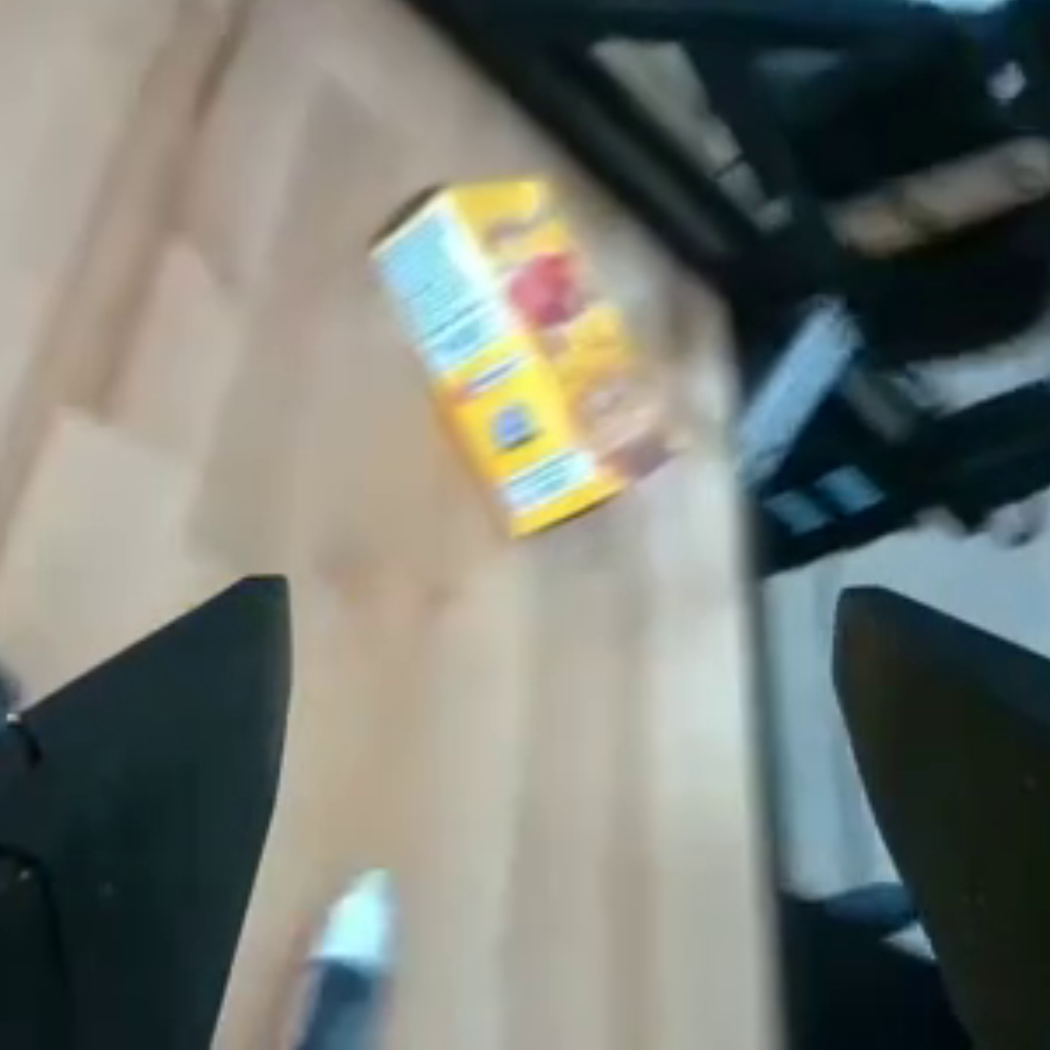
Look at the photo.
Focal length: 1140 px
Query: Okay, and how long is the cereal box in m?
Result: It comes to about 0.119 m.
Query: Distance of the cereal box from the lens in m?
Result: Depth: 0.386 m.
